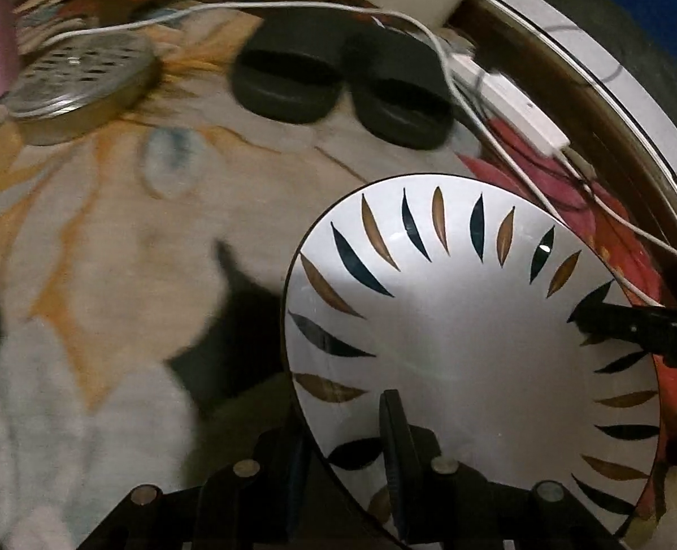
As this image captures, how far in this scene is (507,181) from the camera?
301 millimetres

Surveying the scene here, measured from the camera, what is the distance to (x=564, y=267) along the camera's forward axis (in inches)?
6.86

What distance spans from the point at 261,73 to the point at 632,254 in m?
0.495

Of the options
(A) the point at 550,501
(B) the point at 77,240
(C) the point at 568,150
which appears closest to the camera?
(A) the point at 550,501

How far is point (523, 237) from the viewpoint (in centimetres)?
18.0

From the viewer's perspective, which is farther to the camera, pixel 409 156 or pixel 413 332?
pixel 409 156

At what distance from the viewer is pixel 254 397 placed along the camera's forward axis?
0.499ft

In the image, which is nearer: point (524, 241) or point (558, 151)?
point (524, 241)

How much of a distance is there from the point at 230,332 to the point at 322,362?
0.066 m

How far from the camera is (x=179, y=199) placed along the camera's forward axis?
191mm

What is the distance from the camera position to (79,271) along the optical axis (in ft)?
0.501

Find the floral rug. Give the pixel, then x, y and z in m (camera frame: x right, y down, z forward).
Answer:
(70, 288), at (-0.144, 0.003, 0.147)

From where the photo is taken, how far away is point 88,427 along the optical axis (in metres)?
0.120

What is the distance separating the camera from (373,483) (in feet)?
0.310

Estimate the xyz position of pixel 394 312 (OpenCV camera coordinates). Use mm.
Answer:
(25, 16, 153)

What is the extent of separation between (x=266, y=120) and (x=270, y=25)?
0.105 m

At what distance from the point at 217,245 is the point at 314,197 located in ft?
0.228

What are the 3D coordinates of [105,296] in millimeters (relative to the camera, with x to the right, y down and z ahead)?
(-122, 8, 152)
